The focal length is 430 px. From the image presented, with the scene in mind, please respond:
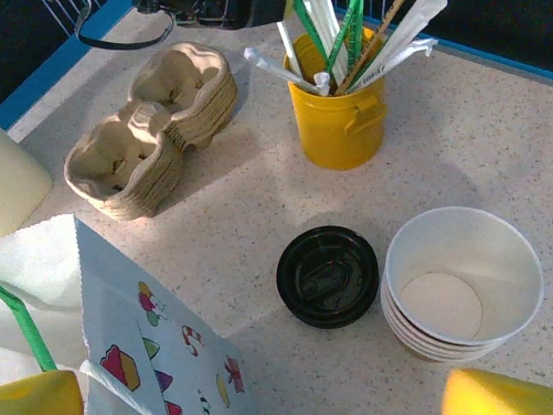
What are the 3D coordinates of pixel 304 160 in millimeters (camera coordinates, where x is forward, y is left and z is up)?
(495, -30, 52)

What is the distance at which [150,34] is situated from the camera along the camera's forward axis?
0.66 meters

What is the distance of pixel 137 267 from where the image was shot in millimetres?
223

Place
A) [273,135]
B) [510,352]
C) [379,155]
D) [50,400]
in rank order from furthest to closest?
1. [273,135]
2. [379,155]
3. [510,352]
4. [50,400]

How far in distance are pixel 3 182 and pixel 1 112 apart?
23.8 cm

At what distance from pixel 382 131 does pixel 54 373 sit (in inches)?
16.46

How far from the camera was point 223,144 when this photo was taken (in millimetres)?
529

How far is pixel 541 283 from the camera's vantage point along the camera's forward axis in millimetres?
248

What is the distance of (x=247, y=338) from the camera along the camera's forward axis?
408 millimetres

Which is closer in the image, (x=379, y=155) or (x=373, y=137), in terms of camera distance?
(x=373, y=137)

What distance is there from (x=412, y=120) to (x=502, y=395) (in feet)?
1.48

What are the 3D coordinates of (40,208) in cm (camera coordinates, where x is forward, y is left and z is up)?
(53.9, 30.4, -0.1)

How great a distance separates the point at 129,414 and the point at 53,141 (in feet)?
1.75

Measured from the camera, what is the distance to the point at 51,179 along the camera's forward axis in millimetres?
555

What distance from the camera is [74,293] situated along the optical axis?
8.46 inches

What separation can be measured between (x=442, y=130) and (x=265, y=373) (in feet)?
1.03

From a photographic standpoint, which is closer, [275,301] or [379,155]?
[275,301]

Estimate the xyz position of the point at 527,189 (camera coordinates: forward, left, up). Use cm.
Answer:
(43.0, -24.2, 1.7)

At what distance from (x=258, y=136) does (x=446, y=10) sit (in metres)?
0.27

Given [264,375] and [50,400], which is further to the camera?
[264,375]

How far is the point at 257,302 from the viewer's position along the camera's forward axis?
423 mm

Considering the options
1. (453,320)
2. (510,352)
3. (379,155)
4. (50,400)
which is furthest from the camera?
(379,155)

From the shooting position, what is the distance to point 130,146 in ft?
1.61
